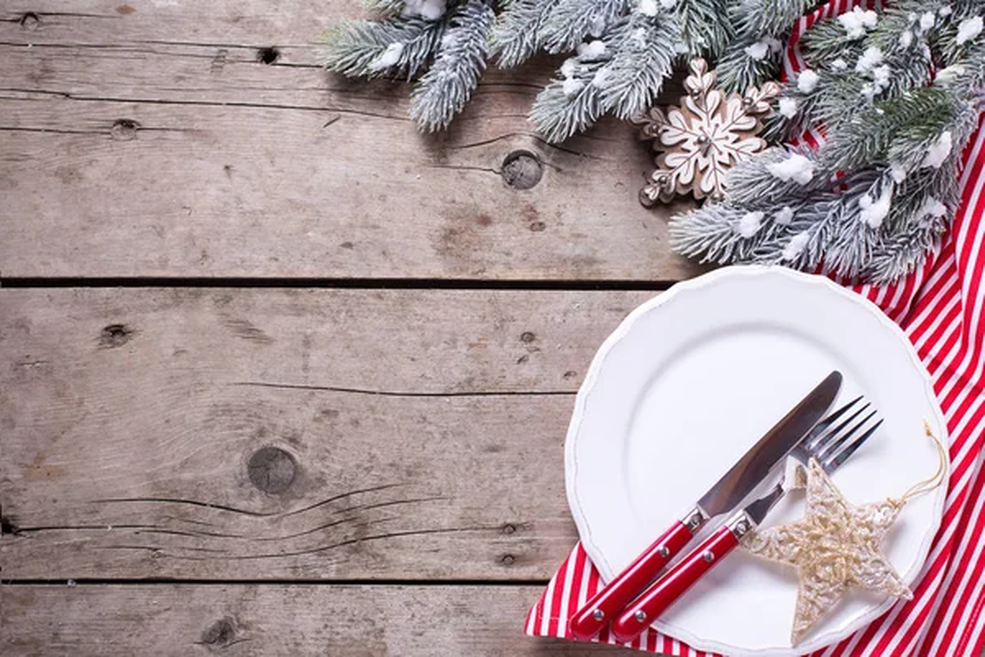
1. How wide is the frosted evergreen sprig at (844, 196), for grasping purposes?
3.7 in.
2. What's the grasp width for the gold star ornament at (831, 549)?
3.9 in.
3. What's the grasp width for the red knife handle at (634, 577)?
0.6 in.
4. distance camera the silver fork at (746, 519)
35.8 in.
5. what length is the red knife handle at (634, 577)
4.2 in.
